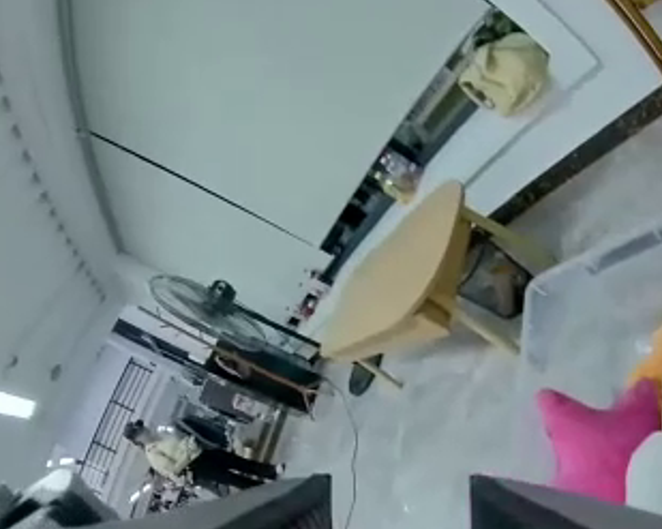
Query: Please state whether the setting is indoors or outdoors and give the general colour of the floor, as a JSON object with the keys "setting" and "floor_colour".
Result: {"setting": "indoors", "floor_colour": "light grey"}
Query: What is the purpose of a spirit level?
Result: A spirit level is used to check whether a surface is perfectly horizontal or vertical.
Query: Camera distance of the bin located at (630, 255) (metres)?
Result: 0.431 meters
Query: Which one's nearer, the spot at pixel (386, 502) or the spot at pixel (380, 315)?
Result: the spot at pixel (380, 315)
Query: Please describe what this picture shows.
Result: The tilted picture shows a white-walled indoor room with a light wooden table, a large fan, a clear plastic container beside a pink star-shaped object, and a person in the background.
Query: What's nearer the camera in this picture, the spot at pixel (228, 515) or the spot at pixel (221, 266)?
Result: the spot at pixel (228, 515)
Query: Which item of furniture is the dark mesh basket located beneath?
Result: The wooden table
